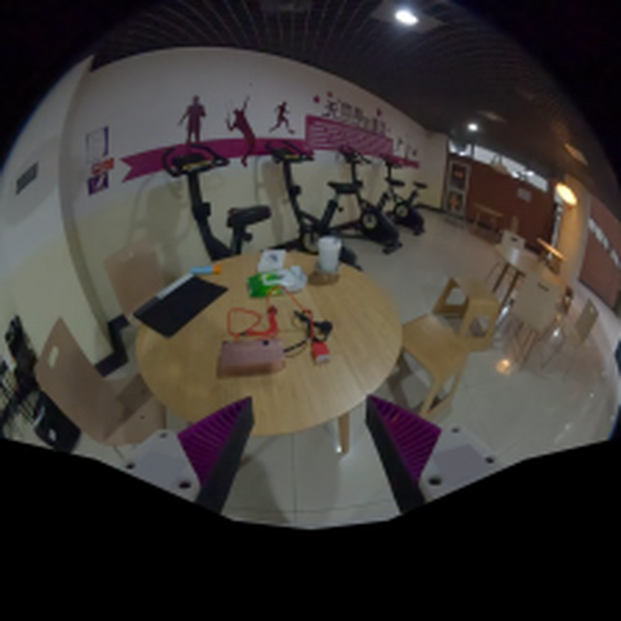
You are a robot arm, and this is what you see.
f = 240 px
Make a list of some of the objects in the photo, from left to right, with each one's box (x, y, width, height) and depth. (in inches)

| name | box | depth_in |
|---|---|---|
| wooden chair | [105, 238, 61, 86] | 49.8 |
| black folder | [133, 277, 94, 61] | 29.8 |
| black exercise bike | [161, 144, 111, 117] | 56.8 |
| pink case | [219, 338, 67, 39] | 22.5 |
| green tissue pack | [247, 272, 36, 25] | 33.8 |
| black exercise bike | [266, 141, 92, 125] | 83.1 |
| red charger | [313, 341, 17, 22] | 24.4 |
| white cup | [319, 236, 22, 38] | 34.6 |
| black exercise bike | [338, 147, 64, 108] | 138.6 |
| black exercise bike | [380, 155, 47, 81] | 167.3 |
| wooden chair | [402, 313, 67, 106] | 43.7 |
| wooden chair | [432, 277, 67, 75] | 59.1 |

